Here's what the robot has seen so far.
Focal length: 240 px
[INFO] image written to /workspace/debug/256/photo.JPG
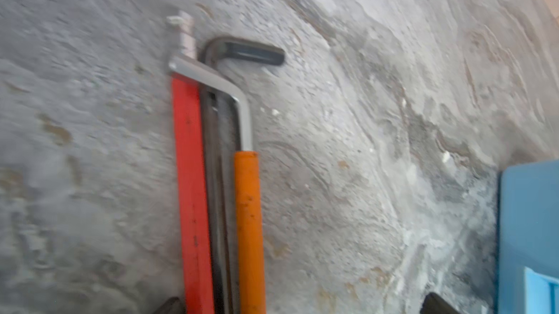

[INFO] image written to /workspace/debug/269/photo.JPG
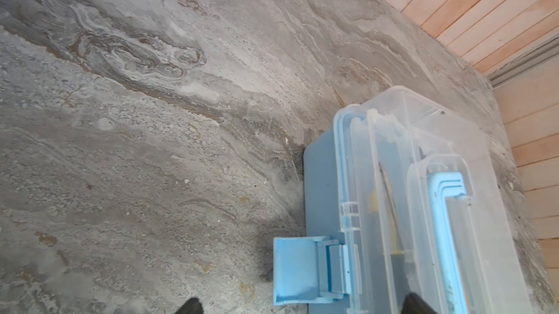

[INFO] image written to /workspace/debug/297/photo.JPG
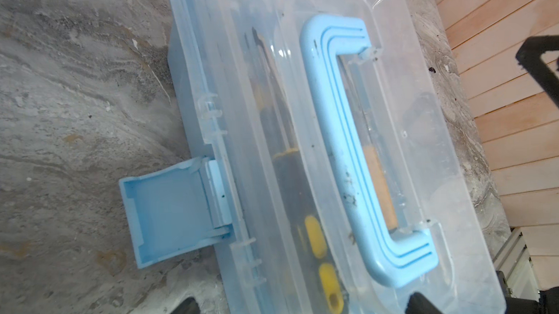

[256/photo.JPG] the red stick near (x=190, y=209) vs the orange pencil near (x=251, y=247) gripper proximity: orange pencil
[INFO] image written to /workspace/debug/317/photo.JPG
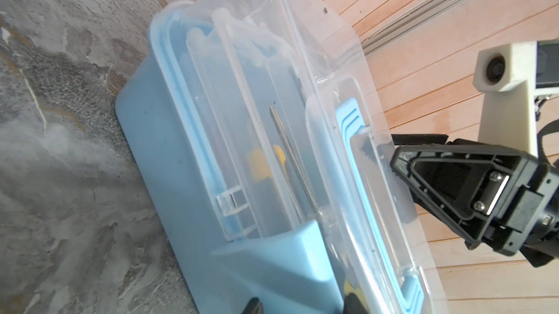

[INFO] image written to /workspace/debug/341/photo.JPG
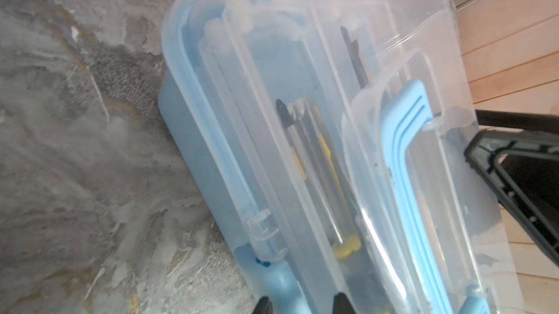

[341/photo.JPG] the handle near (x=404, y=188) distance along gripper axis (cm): 1.8
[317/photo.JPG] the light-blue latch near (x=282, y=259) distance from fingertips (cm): 2.0
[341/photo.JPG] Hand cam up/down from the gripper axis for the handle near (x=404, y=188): up
